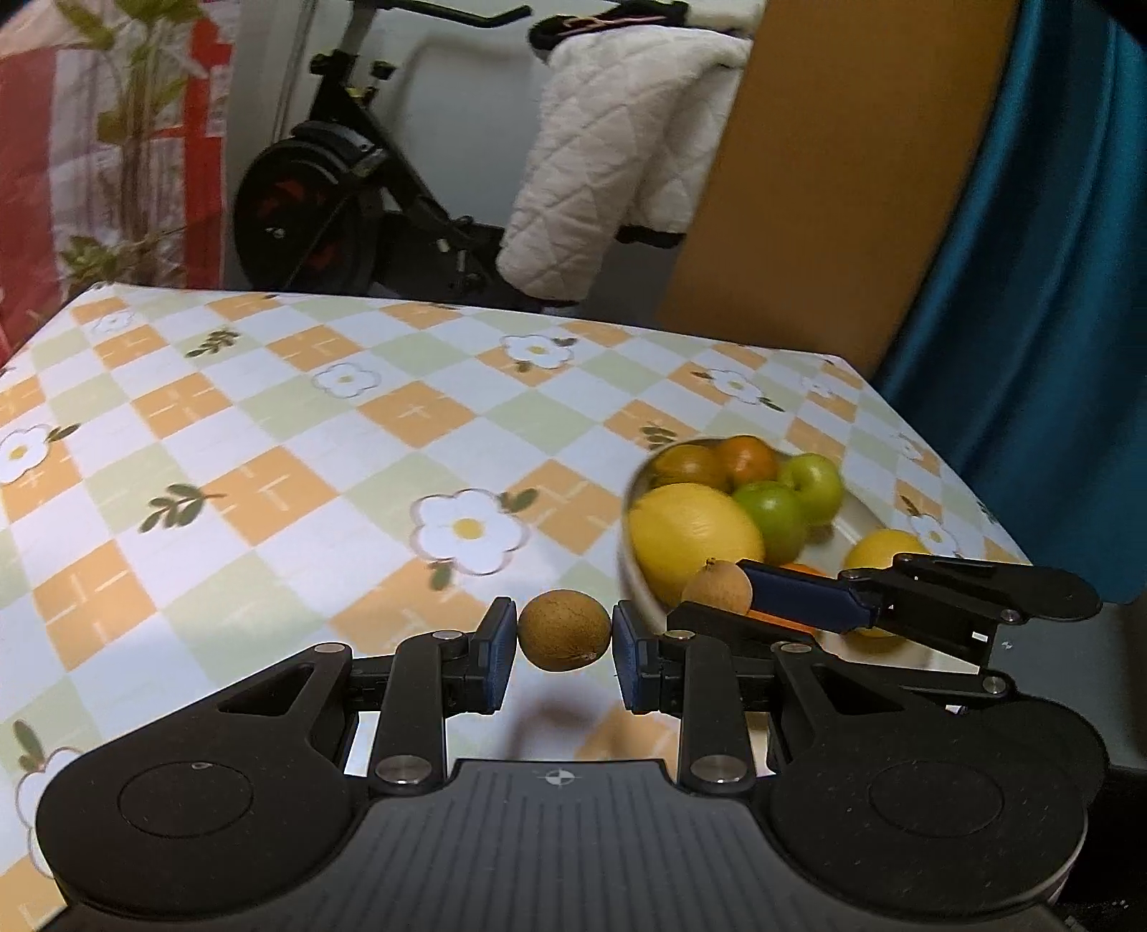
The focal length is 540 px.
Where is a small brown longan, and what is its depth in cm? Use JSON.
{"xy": [564, 629], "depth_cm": 14.6}
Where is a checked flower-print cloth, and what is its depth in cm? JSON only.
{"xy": [287, 458], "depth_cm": 26.3}
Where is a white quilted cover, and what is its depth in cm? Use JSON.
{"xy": [609, 143], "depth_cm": 65.2}
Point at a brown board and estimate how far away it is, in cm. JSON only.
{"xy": [824, 179], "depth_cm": 51.1}
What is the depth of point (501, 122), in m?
1.066
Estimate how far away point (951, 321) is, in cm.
53.2
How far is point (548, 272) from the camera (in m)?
0.780
